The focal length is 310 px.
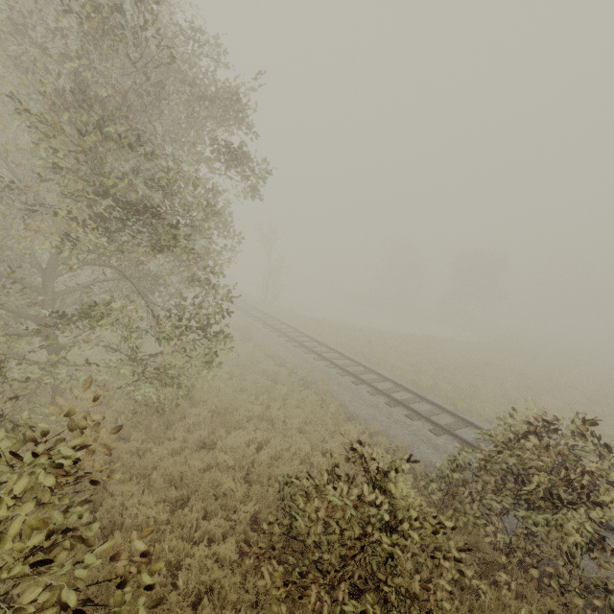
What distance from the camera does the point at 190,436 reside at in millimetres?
8359

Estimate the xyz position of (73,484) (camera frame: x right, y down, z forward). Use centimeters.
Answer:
(-294, 224, 387)

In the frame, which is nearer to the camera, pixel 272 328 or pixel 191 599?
pixel 191 599

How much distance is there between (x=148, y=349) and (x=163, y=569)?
10198mm

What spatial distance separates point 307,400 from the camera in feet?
38.7

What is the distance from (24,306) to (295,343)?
39.8 ft

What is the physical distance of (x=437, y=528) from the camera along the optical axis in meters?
3.84

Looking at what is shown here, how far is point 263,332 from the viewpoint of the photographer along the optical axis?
1984 centimetres

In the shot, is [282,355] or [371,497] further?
[282,355]

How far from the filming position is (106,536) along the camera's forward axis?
5.73 meters

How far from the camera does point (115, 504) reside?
6.07 meters

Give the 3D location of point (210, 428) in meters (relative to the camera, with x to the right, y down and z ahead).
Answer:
(-2.87, 3.62, 9.15)

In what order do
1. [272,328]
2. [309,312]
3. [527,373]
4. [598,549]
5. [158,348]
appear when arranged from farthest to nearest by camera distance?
[309,312] > [527,373] > [272,328] > [158,348] > [598,549]

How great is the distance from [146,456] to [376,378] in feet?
33.5

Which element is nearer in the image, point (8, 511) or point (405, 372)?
point (8, 511)

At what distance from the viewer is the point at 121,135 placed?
4.20 meters

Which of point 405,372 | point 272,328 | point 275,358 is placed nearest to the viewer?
point 275,358

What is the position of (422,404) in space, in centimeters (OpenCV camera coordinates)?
(477, 402, 1267)

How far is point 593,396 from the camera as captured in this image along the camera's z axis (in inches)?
754

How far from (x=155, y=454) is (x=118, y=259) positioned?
5.25 meters
